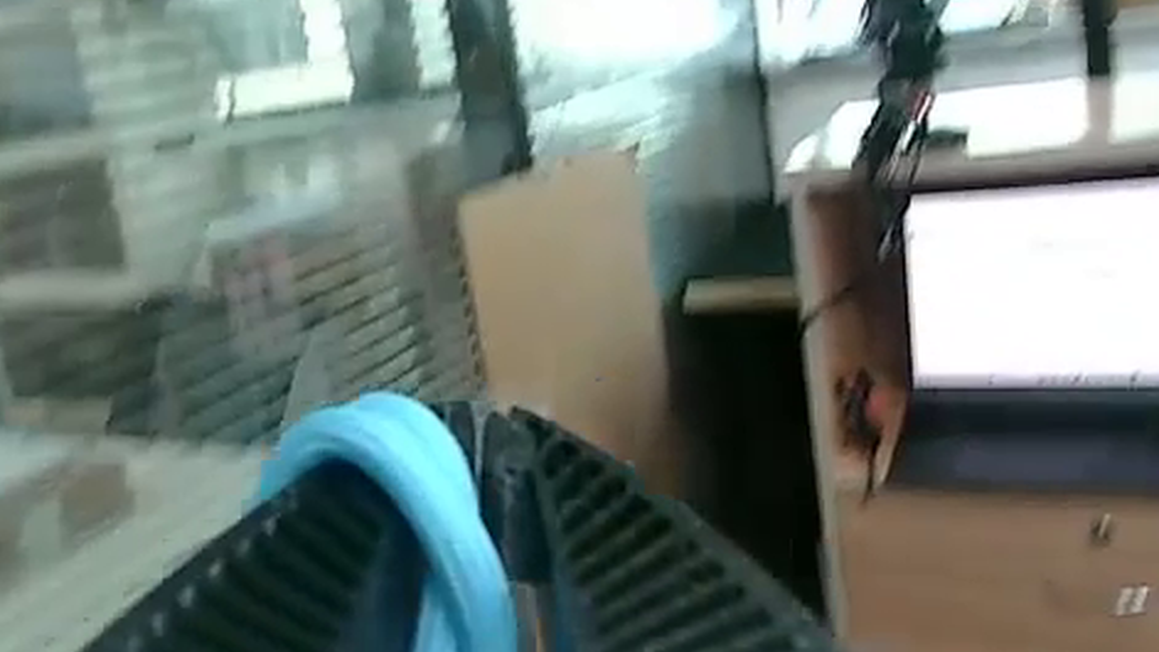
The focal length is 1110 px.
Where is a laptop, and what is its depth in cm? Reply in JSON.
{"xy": [1069, 289], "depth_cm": 145.8}
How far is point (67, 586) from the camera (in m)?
0.862
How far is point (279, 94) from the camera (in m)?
1.097
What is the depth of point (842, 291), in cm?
147.3
